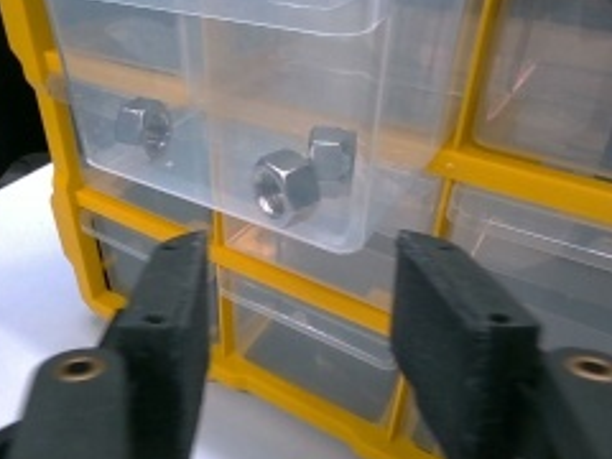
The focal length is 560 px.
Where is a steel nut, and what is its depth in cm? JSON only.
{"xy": [330, 149], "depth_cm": 14.9}
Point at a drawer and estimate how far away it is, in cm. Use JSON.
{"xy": [256, 49], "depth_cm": 14.2}
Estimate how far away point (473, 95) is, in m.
0.202
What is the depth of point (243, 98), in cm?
15.4
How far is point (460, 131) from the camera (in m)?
0.209
